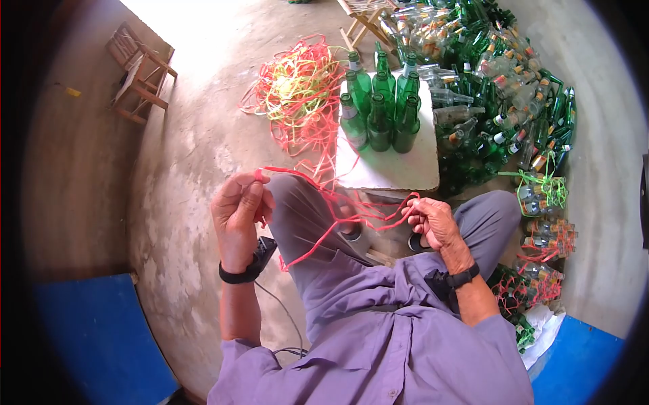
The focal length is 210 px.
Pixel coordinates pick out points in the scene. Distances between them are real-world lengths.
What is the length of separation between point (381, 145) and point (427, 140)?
163 mm

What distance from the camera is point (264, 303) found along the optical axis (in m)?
0.843

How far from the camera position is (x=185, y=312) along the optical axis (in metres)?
0.905

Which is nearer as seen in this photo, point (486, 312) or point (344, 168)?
point (486, 312)

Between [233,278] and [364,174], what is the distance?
0.479 meters

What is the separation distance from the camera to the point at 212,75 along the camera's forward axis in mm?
1056

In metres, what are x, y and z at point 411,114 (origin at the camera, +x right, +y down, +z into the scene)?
(0.169, -0.205, 0.431)

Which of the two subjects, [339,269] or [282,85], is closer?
[339,269]

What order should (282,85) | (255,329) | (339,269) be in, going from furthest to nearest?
(282,85) > (339,269) > (255,329)

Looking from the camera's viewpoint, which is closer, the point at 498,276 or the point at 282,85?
the point at 498,276

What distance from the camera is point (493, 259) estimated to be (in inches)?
13.66

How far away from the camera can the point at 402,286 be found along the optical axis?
377 mm

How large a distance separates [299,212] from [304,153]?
556mm

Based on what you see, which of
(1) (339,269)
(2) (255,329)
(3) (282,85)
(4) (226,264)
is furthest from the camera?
(3) (282,85)

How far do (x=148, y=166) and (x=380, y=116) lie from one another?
1.715 meters

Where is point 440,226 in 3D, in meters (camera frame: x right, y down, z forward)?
(0.190, 0.044, 0.354)

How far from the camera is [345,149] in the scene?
2.127ft

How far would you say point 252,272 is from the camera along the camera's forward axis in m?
0.295

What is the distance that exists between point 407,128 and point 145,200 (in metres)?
1.698

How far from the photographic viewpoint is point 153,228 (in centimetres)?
103.5

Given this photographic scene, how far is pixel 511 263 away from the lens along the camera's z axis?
28.17 inches

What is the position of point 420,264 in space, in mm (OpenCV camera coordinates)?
(198, 148, 460)

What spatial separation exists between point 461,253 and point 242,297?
396 millimetres
